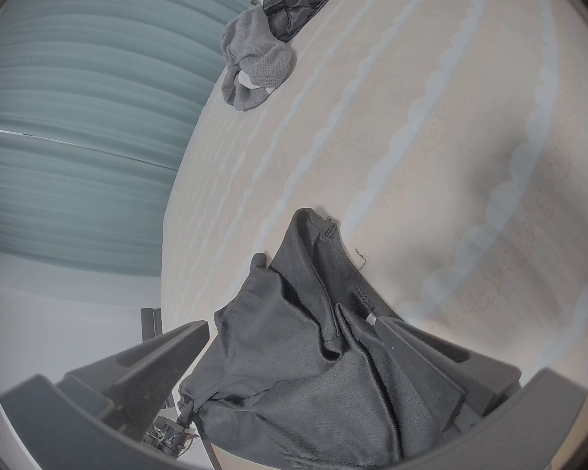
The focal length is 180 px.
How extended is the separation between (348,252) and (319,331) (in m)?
0.061

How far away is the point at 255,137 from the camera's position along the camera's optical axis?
265 millimetres

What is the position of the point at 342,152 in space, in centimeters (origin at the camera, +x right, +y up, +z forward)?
(4.1, 7.0, 14.5)

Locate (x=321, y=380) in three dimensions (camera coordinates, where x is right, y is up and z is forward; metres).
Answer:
(0.021, -0.108, 0.115)

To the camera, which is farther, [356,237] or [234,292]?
[234,292]

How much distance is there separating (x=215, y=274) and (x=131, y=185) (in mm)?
1670

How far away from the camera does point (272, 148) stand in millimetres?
224

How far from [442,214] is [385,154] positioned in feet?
0.190

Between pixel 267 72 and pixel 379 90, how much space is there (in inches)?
7.68

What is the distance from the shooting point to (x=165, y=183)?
1397 millimetres

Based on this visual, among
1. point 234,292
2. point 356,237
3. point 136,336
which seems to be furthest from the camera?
point 136,336

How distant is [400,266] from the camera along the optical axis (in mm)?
103

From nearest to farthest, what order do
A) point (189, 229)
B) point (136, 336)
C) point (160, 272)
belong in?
point (189, 229) → point (136, 336) → point (160, 272)

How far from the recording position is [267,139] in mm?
237

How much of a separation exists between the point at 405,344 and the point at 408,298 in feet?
0.133

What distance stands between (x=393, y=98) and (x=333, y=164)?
0.076 meters

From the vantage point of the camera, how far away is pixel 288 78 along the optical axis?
22.7 cm

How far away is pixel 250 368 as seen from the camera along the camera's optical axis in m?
0.172

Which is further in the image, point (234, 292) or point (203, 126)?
point (203, 126)

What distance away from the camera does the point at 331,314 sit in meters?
0.119

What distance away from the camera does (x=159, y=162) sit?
1.248 meters

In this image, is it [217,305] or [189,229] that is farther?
[189,229]

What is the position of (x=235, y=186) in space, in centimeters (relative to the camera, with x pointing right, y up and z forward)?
(-9.7, 8.1, 28.8)
